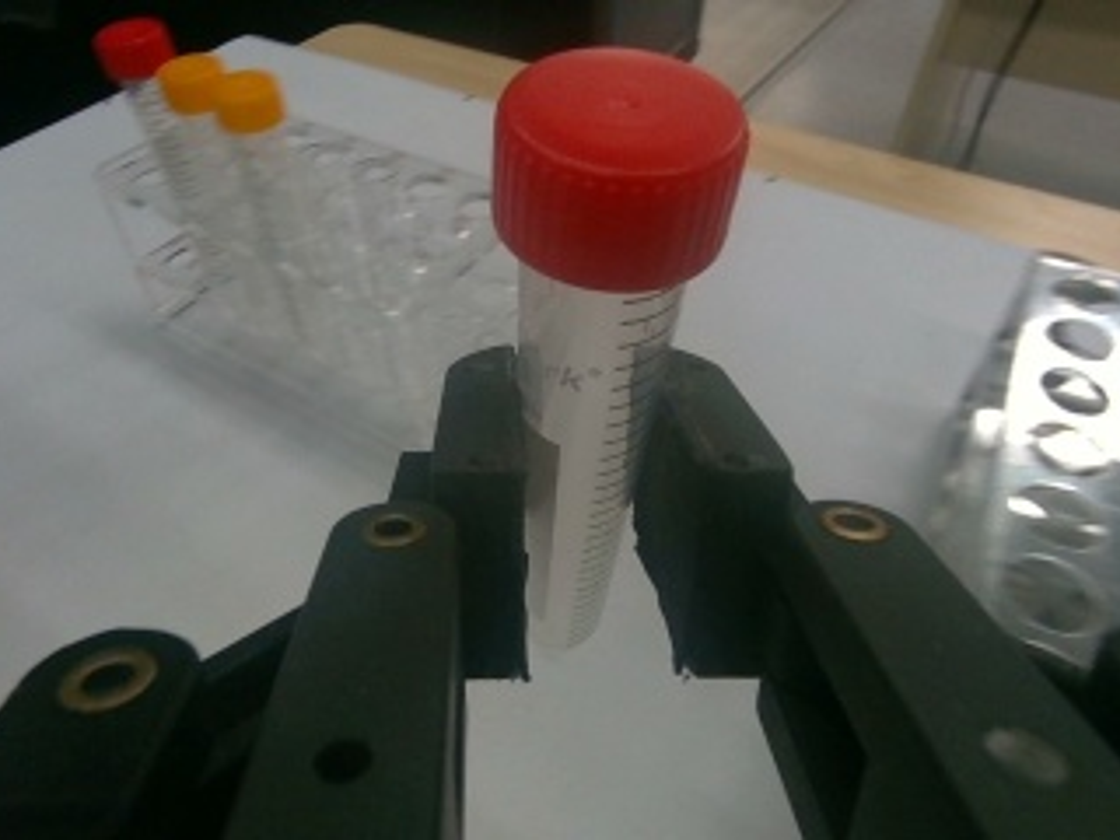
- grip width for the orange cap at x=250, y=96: 19 mm
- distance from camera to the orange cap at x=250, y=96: 222 mm
